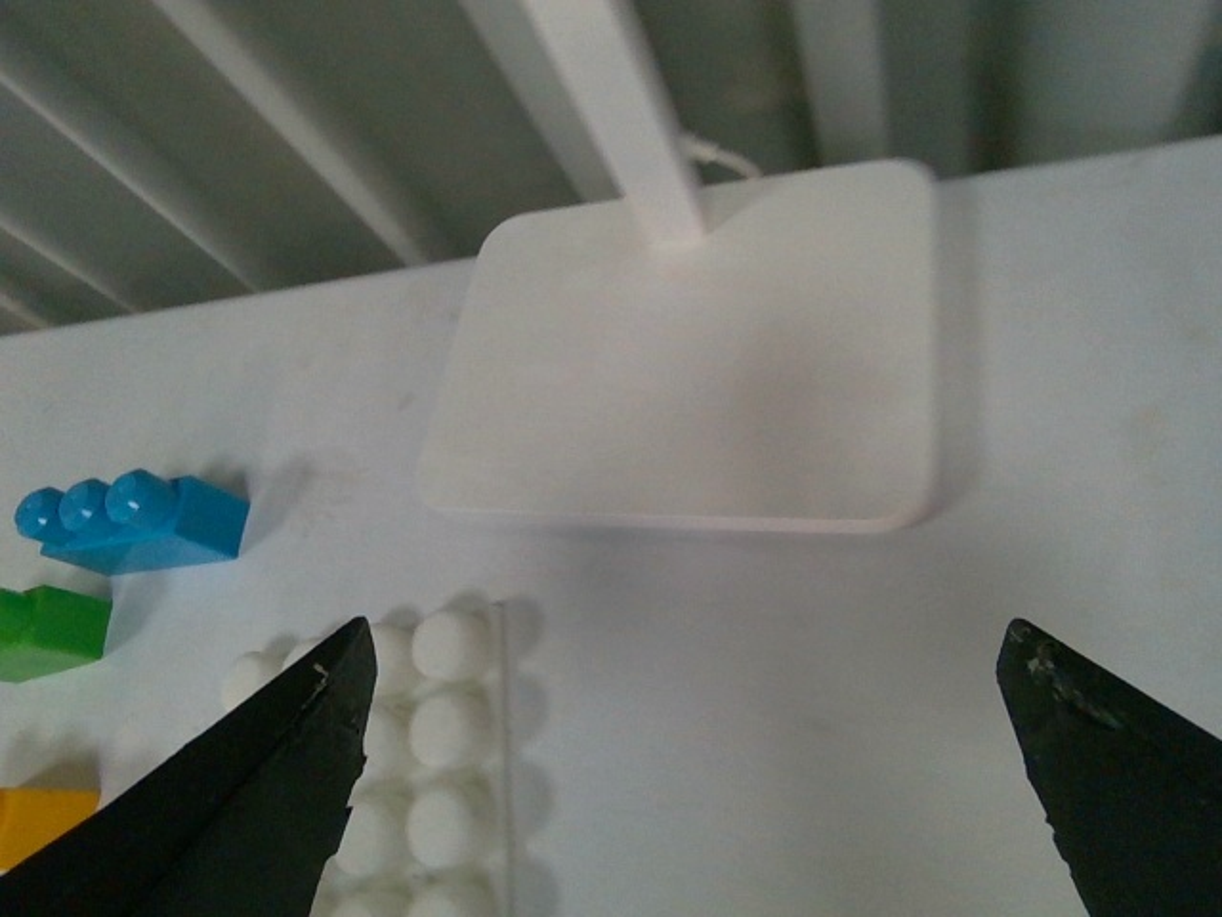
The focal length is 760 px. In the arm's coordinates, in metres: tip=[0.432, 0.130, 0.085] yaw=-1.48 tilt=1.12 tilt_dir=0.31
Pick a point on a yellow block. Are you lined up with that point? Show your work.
Yellow block: at (35, 816)
Going straight down, the gripper lands at: (855, 807)
Offset right in the picture ≈ -0.344 m
Offset up in the picture ≈ 0.005 m
Picture right, in the arm's axes = (cos(yaw), sin(yaw)) = (cos(-1.48), sin(-1.48)) = (0.091, -0.996)
Picture up, in the arm's axes = (-sin(yaw), cos(yaw)) = (0.996, 0.091)
Move = offset right · picture right + offset up · picture up = -0.344 · (0.091, -0.996) + 0.005 · (0.996, 0.091) = (-0.026, 0.343) m
Goal = tip + move = (0.432, 0.130) + (-0.026, 0.343) = (0.406, 0.473) m
Distance to move = √((-0.026)² + 0.343²) = 0.344 m
Lined up (within 0.02 m)? 0.344 ≥ 0.02, so no
